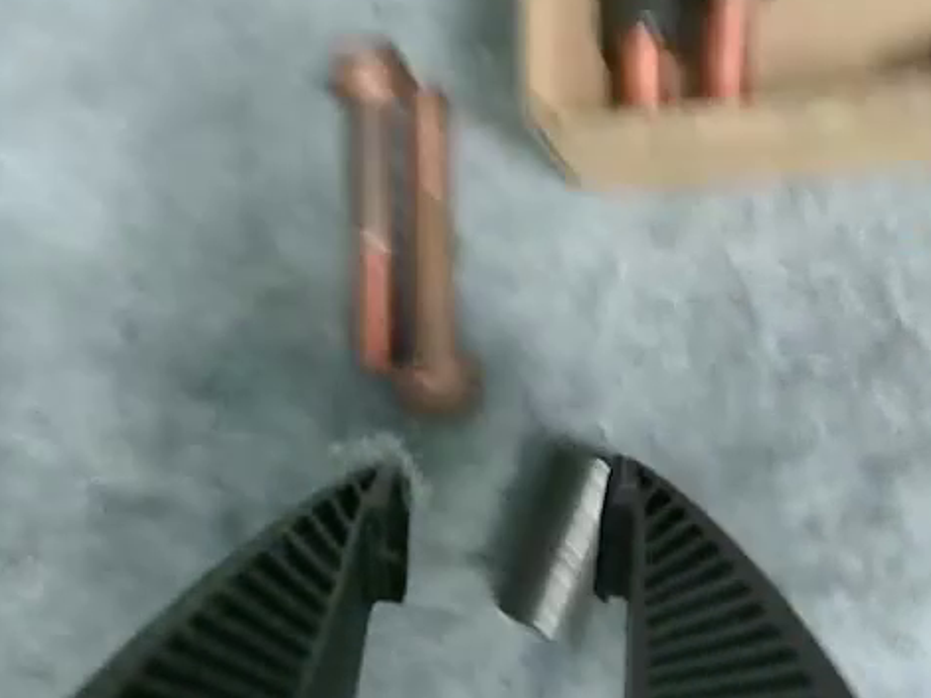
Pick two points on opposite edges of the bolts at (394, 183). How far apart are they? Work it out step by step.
Actual size ≈ 8.3 cm
Opposite edges: (380, 40), (418, 410)
Size in pixels = √((418 − 380)² + (410 − 40)²) = 372 px
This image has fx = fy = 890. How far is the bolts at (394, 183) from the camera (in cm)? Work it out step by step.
Depth = focal length × actual size ÷ size in pixels = 890 × 8.3 ÷ 372 = 19.9 cm
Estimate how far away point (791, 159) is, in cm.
16.7
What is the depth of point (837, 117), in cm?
14.7
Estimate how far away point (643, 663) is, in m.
0.090
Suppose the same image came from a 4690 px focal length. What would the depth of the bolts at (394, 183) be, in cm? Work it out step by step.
Depth = focal length × actual size ÷ size in pixels = 4690 × 8.3 ÷ 372 = 104.6 cm
